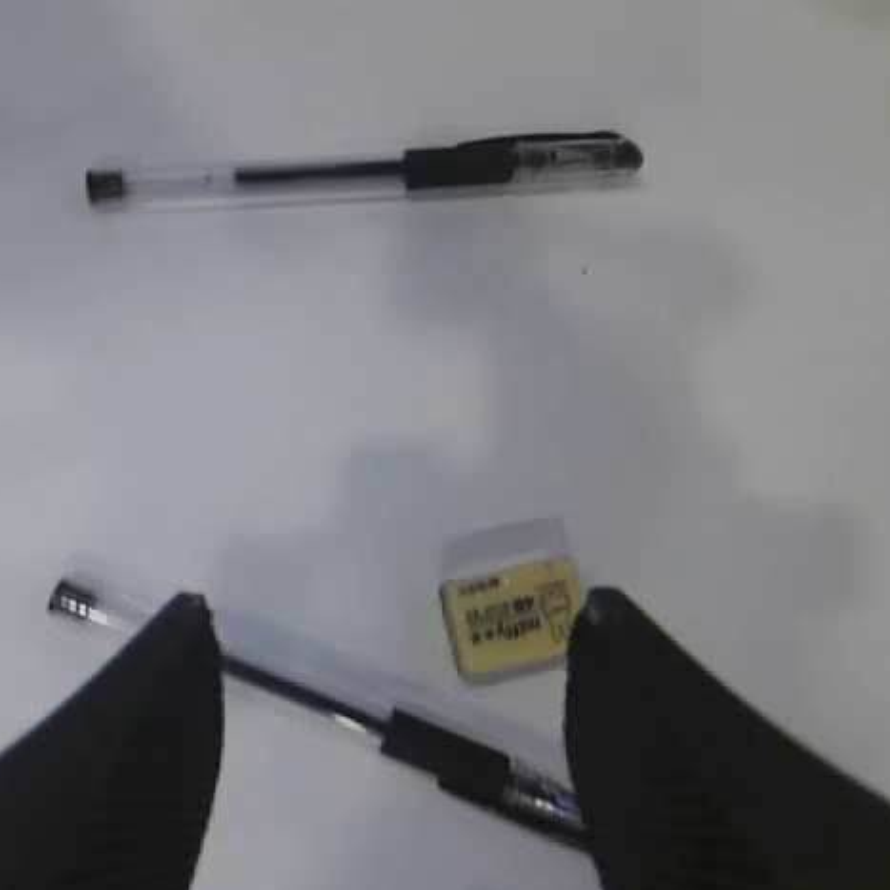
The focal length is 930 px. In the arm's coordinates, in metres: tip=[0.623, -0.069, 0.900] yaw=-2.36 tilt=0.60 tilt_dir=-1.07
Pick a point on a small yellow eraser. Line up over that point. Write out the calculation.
Small yellow eraser: pixel (507, 618)
Where the gripper would land: (299, 590)
Gap right in the picture ~ 0.049 m
Gap up in the picture ~ -0.006 m
Picture right, in the arm's axes = (cos(yaw), sin(yaw)) = (cos(-2.36), sin(-2.36)) = (-0.710, -0.704)
Picture up, in the arm's axes = (-sin(yaw), cos(yaw)) = (0.704, -0.710)
Move = gap right * picture right + gap up * picture up = 0.049 * (-0.710, -0.704) + (-0.006) * (0.704, -0.710) = (-0.039, -0.030) m
Target = tip + move = (0.623, -0.069) + (-0.039, -0.030) = (0.584, -0.099) m
Length of the move = sqrt((-0.039)**2 + (-0.030)**2) = 0.049 m
Already lined up (within 0.02 m)? 0.049 >= 0.02, so no
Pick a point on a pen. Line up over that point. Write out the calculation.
Pen: pixel (521, 161)
Where the gripper would land: (299, 590)
Gap right in the picture ~ 0.062 m
Gap up in the picture ~ 0.118 m
Picture right, in the arm's axes = (cos(yaw), sin(yaw)) = (cos(-2.36), sin(-2.36)) = (-0.710, -0.704)
Picture up, in the arm's axes = (-sin(yaw), cos(yaw)) = (0.704, -0.710)
Move = gap right * picture right + gap up * picture up = 0.062 * (-0.710, -0.704) + 0.118 * (0.704, -0.710) = (0.039, -0.127) m
Target = tip + move = (0.623, -0.069) + (0.039, -0.127) = (0.662, -0.196) m
Length of the move = sqrt(0.039**2 + (-0.127)**2) = 0.133 m
Already lined up (within 0.02 m)? 0.133 >= 0.02, so no
